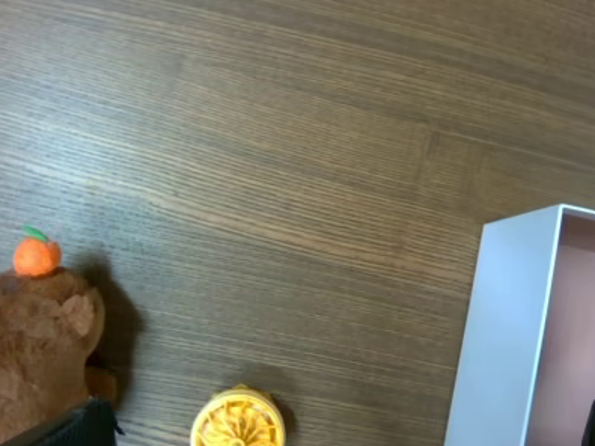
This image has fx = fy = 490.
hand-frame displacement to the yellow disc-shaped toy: Left: 6 centimetres, then down: 14 centimetres, then forward: 12 centimetres.
